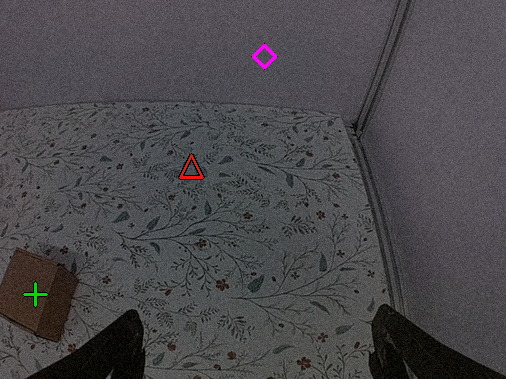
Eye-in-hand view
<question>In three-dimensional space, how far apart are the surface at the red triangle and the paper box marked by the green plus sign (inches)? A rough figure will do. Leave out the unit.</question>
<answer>14</answer>
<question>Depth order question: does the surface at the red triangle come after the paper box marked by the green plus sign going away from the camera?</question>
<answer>yes</answer>
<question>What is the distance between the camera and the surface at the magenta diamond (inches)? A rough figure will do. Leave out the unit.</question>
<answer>22</answer>
